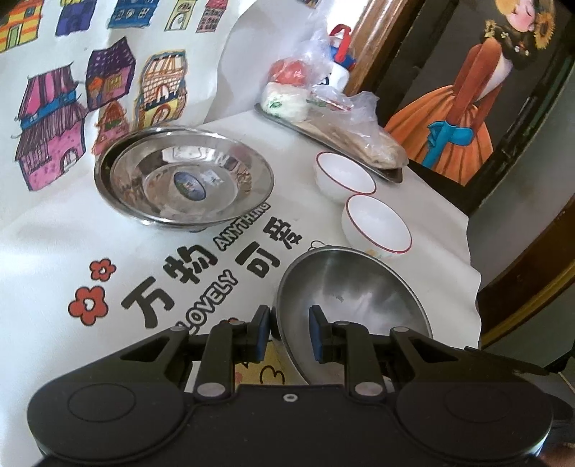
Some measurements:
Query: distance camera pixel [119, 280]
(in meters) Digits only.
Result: 0.169
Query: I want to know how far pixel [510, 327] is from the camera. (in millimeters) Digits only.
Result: 687
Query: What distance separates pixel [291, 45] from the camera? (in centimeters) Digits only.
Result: 41.7
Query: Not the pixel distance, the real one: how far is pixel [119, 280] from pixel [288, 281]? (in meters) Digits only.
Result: 0.126
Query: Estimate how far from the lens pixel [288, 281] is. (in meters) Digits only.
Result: 0.160
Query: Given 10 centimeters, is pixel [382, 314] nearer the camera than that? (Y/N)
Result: N
